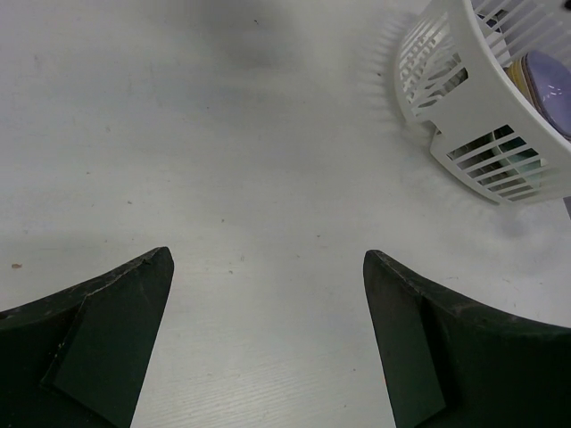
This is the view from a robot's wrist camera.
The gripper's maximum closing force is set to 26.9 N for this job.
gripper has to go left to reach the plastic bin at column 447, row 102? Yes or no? No.
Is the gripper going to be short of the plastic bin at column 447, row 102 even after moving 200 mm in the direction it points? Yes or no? Yes.
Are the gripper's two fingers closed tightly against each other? No, the two fingers are spread apart with a gap between them.
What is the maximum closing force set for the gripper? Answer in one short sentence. The maximum closing force is set to 26.9 N.
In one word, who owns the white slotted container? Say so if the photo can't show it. Unknown
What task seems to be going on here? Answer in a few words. Possibly handling items in a basket
